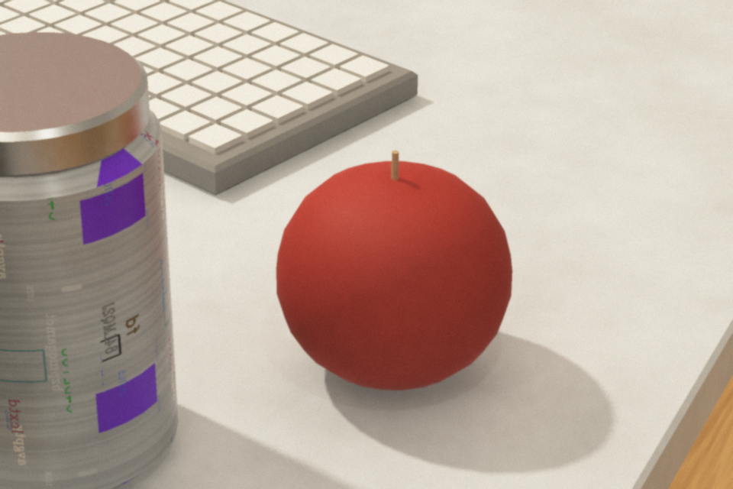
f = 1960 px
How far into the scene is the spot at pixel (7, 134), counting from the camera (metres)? About 0.57 m
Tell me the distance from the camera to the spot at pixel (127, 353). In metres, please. About 0.62 m
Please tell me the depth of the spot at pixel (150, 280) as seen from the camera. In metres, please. About 0.62 m
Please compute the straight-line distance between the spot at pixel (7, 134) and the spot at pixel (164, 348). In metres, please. About 0.10 m
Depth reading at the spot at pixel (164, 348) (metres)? About 0.64 m
